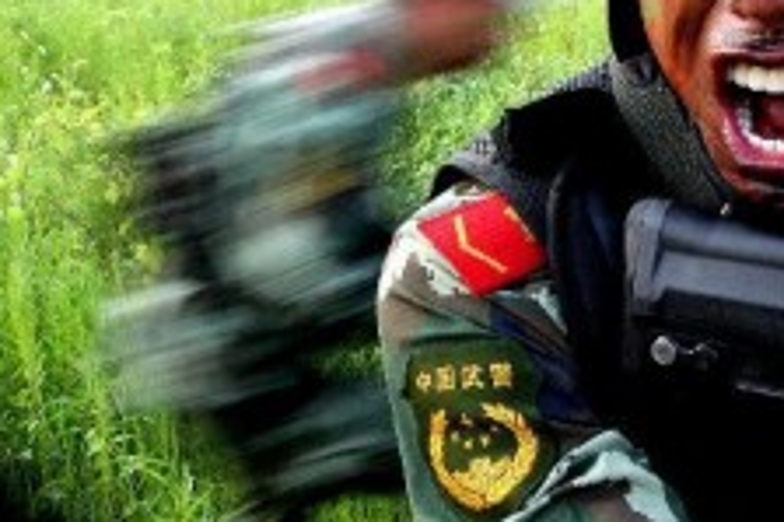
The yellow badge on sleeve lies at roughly 1.31 m from the camera.
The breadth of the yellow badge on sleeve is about 0.06 m.
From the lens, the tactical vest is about 1.36 m away.
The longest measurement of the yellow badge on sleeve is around 0.09 m.
